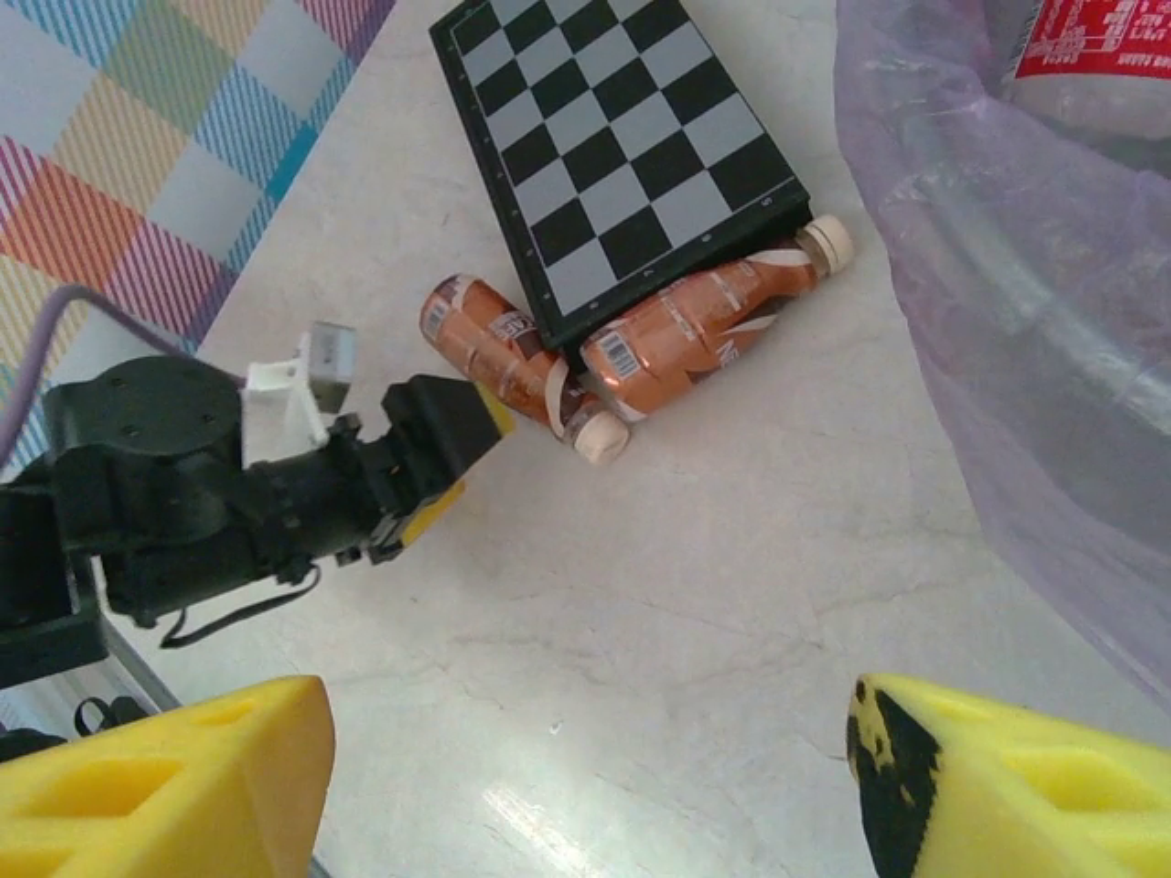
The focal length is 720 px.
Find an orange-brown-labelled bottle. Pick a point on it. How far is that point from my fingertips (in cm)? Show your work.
Where the fingertips would meet: at (588, 712), depth ≈ 9.3 cm
Orange-brown-labelled bottle: at (698, 328), depth ≈ 40.0 cm
Ahead = object depth − fingertip depth = 40.0 − 9.3 = 30.7 cm
Right of the fingertips ≈ 6.6 cm
Down from the fingertips ≈ -9.8 cm
Distance = √(ahead² + right² + down²) = √(30.7² + 6.6² + (-9.8)²) = 32.9 cm
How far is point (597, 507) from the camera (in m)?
0.453
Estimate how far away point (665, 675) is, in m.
0.402
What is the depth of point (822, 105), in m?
0.468
